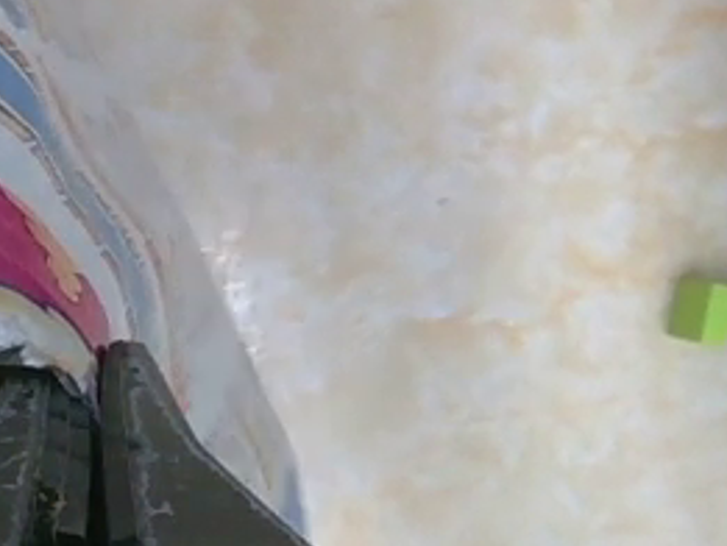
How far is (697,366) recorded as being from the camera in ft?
1.80

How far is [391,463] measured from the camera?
0.51 meters

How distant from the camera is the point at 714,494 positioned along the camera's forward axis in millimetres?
555

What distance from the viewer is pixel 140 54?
465 millimetres

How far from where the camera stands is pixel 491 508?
52.4 centimetres

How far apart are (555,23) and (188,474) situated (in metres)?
0.45

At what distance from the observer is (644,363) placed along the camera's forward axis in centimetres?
54.2

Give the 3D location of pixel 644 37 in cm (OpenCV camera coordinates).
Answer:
(11.5, -10.0, 53.5)

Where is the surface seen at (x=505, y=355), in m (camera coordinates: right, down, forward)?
(0.055, 0.033, 0.522)

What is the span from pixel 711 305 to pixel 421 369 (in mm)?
119

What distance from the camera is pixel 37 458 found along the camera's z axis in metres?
0.10

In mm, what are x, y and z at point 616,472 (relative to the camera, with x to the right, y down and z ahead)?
(102, 82, 541)

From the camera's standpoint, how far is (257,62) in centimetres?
48.1

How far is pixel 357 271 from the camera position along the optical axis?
1.639ft
